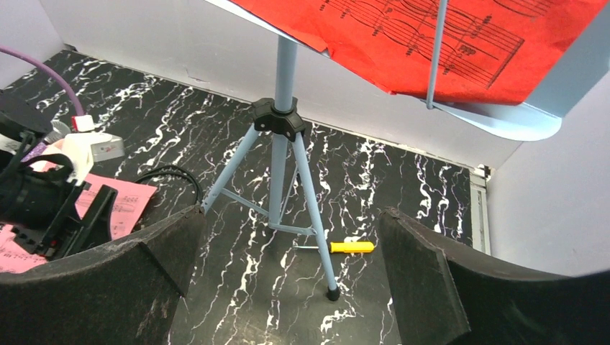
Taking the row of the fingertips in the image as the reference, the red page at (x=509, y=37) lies above it.
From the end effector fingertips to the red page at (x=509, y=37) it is 12.8 cm.
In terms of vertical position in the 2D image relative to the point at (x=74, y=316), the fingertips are further up.
